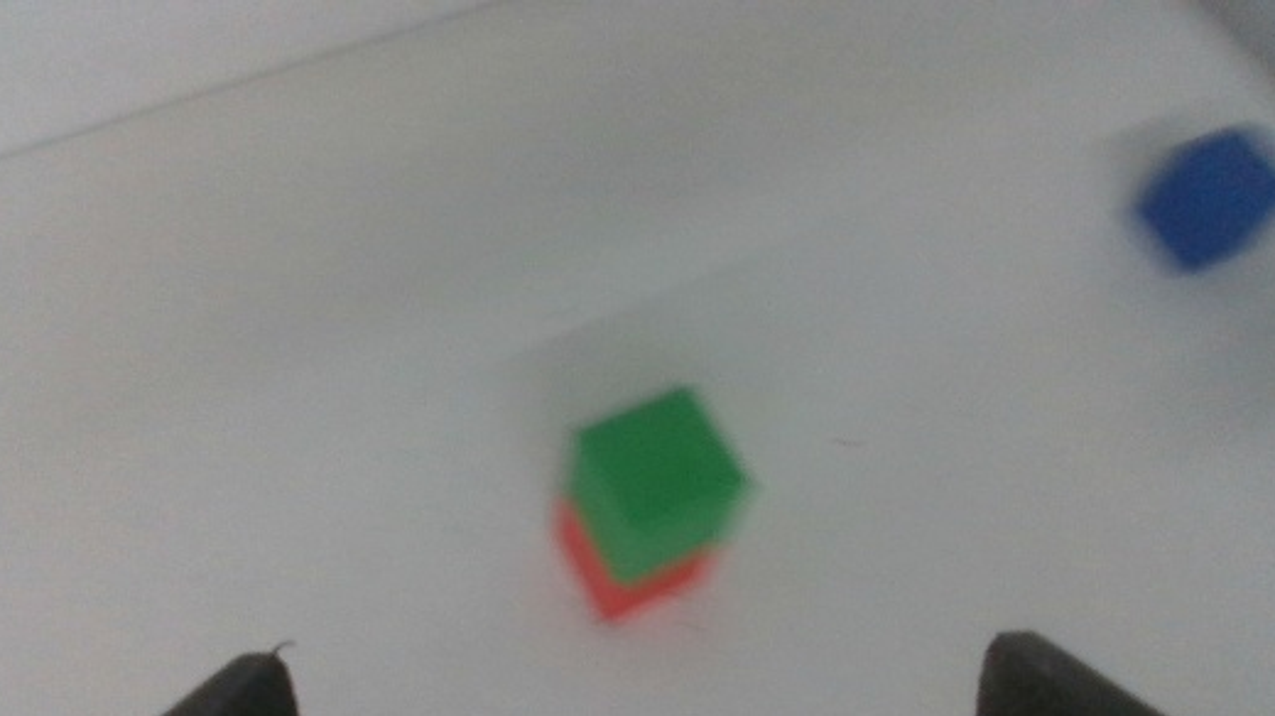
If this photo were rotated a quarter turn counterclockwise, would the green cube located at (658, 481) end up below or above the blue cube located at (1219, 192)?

below

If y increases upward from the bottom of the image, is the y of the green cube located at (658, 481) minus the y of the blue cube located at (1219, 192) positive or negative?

negative

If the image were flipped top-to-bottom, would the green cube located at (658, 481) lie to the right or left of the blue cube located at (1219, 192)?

left

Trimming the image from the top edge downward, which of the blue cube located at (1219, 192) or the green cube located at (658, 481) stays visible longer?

the green cube

